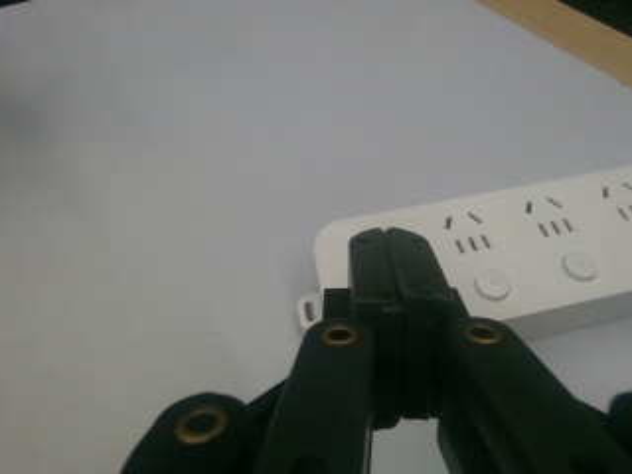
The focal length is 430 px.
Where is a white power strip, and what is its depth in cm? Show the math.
Location: (573, 251)
Edge pixels: (525, 188), (551, 332)
Size in the image = sqrt((551 - 525)^2 + (332 - 188)^2) = 146 px
Real size: about 7.1 cm
Distance from the camera = focal length * real size / size in the image = 430 * 7.1 / 146 = 20.9 cm
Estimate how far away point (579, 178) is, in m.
0.22
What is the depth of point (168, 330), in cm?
21.0
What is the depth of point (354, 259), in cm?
9.4
